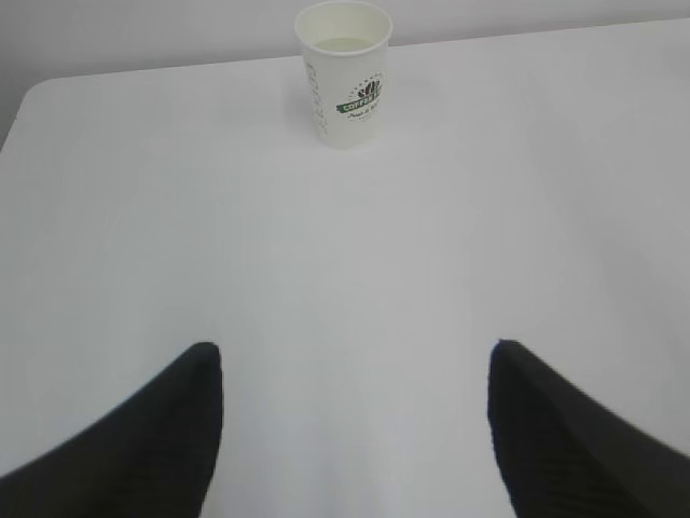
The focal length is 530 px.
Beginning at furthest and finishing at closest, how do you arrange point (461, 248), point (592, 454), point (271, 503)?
point (461, 248)
point (271, 503)
point (592, 454)

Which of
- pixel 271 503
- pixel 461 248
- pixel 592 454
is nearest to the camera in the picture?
pixel 592 454

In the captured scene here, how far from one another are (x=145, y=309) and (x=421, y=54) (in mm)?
430

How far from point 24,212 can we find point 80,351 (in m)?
0.172

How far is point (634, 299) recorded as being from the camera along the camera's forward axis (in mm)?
411

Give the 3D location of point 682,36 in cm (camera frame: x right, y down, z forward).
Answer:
(40.7, -24.7, 64.3)

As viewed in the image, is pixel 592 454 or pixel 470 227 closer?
pixel 592 454

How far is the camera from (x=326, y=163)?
0.521 metres

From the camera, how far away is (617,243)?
44.7 cm

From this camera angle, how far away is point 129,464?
0.075 m

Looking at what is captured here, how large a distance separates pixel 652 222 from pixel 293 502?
369 millimetres

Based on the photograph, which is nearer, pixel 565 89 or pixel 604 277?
pixel 604 277

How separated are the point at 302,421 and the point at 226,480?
58 millimetres

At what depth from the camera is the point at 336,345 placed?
0.393m

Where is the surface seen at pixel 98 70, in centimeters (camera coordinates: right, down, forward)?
(-29.7, -20.6, 64.5)

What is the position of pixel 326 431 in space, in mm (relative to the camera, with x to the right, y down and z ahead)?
(-13, 126, 353)

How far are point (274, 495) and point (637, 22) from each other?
0.716 metres

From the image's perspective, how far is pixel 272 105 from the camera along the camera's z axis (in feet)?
1.909

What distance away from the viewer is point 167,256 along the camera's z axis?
0.451 meters

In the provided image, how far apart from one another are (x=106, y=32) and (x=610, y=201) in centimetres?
56.1

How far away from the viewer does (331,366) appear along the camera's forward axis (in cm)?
38.2

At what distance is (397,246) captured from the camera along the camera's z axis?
45.1 centimetres

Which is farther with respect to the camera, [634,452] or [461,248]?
[461,248]
